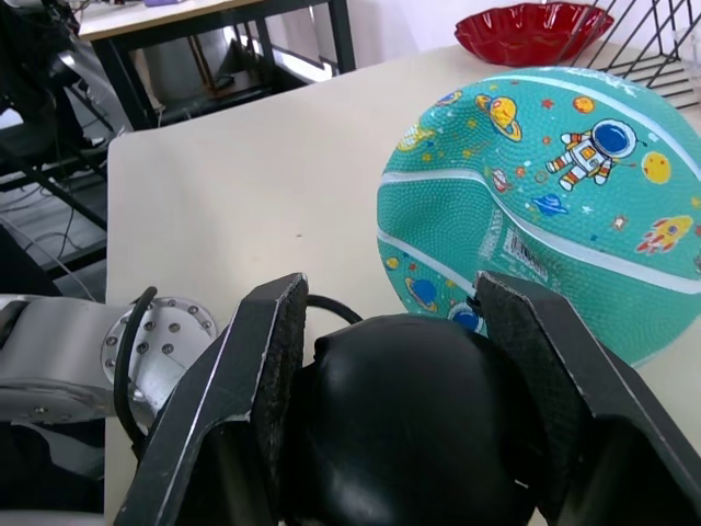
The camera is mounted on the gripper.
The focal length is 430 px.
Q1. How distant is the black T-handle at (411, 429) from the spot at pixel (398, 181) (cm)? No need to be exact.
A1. ~20 centimetres

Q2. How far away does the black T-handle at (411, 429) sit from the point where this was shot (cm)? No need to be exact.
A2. I'd say 6 centimetres.

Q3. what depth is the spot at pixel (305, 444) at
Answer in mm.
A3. Estimated at 69 millimetres.

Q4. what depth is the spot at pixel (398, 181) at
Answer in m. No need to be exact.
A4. 0.25 metres or so.

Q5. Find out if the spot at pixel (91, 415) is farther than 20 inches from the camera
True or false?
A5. false

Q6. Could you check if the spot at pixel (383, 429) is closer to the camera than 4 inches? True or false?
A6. true

